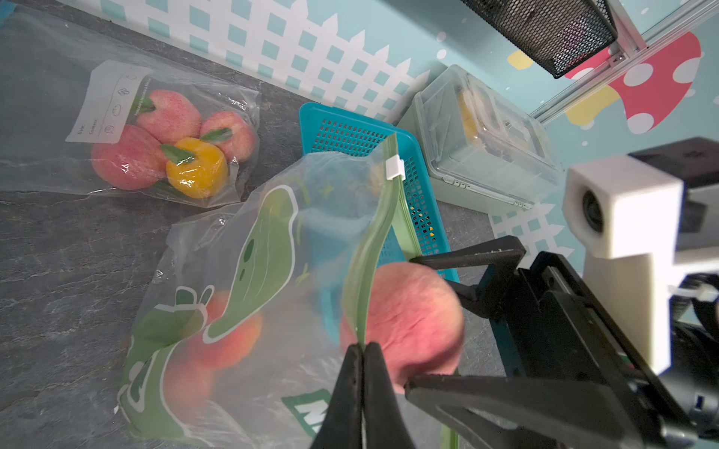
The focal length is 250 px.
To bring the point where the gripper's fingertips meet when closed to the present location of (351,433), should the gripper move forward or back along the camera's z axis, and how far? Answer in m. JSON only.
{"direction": "back", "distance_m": 0.036}

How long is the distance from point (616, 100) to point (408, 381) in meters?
0.85

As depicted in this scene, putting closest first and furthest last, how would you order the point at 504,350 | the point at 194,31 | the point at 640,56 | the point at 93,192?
the point at 504,350 < the point at 93,192 < the point at 194,31 < the point at 640,56

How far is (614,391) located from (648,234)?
60 millimetres

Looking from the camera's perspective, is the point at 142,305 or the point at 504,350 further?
the point at 142,305

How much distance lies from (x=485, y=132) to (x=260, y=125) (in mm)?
426

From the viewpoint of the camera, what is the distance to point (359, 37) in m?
0.51

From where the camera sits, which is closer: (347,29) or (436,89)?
(347,29)

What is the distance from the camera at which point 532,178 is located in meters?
0.59

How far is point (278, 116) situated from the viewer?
49.2 cm

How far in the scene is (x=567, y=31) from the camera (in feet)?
1.18

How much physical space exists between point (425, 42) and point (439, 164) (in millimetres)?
245

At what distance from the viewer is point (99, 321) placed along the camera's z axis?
27.5 centimetres

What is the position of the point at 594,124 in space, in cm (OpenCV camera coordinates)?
(60.3, -22.5, 65.3)

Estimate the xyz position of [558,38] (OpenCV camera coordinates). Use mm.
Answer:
(289, -247, 370)

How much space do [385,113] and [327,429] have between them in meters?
0.71

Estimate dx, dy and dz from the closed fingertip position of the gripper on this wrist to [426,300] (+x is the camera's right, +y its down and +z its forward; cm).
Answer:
(3.2, -1.1, 3.2)

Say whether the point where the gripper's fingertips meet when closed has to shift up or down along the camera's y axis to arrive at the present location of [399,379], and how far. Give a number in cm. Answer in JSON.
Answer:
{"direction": "down", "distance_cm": 2.5}

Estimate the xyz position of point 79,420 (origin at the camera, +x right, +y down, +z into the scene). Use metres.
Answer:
(-0.274, 0.184, 0.245)

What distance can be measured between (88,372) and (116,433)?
0.212 ft

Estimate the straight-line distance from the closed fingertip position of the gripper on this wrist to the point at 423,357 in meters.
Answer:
0.04

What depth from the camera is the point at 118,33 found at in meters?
0.40

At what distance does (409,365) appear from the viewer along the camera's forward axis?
0.12m

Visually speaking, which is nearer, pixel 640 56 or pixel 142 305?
pixel 142 305

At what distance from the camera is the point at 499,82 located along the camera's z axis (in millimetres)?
641

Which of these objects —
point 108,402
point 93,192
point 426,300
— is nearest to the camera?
point 426,300

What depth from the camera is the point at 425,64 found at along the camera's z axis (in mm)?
578
